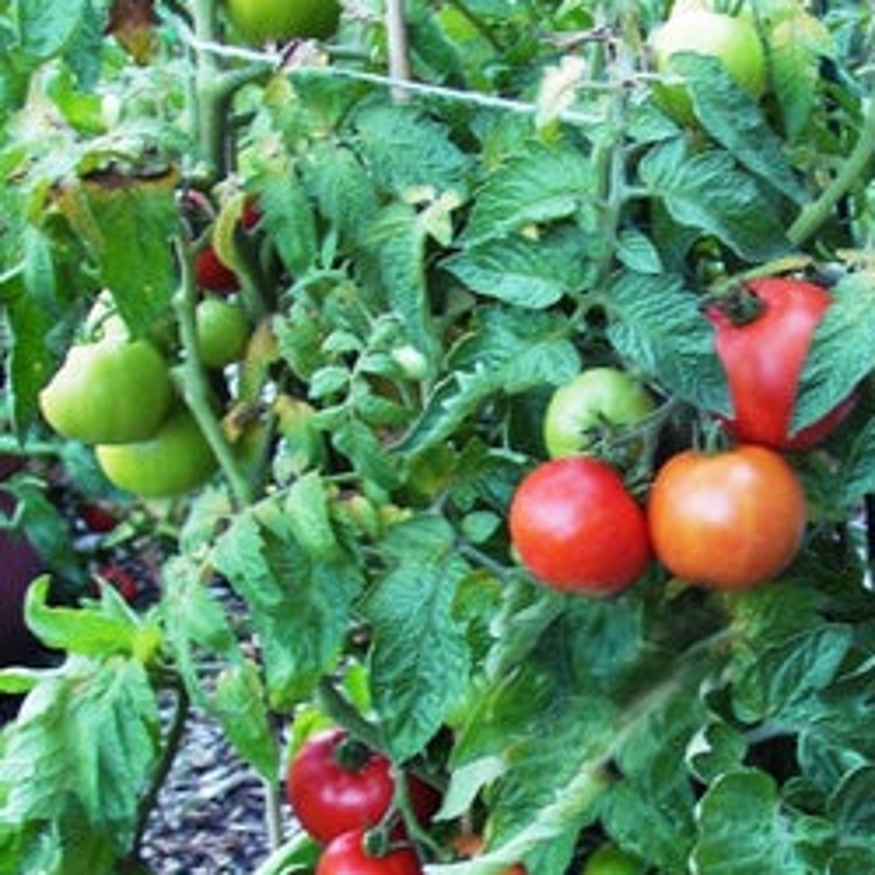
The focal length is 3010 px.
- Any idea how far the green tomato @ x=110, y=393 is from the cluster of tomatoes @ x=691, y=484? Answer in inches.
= 11.9
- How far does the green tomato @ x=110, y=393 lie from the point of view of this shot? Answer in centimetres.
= 146.5
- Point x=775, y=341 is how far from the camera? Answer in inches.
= 54.5
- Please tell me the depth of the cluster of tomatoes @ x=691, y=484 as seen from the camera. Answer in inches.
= 53.8
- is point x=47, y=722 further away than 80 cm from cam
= yes
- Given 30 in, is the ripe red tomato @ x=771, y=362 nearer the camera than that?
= no
